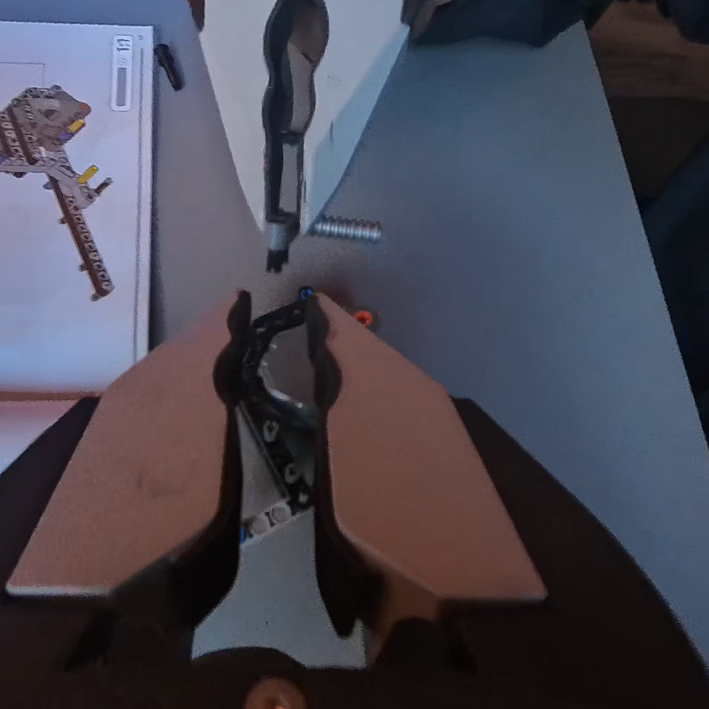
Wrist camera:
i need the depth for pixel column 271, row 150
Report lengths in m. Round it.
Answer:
Roughly 0.16 m
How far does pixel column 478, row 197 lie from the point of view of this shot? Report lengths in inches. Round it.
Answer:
Roughly 11 in
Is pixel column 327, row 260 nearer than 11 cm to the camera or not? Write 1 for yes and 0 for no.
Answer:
0
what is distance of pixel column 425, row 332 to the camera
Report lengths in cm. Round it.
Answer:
Roughly 25 cm
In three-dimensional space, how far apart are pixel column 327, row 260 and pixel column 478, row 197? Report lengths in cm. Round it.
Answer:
Roughly 9 cm
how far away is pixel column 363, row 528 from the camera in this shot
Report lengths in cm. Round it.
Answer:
Roughly 7 cm
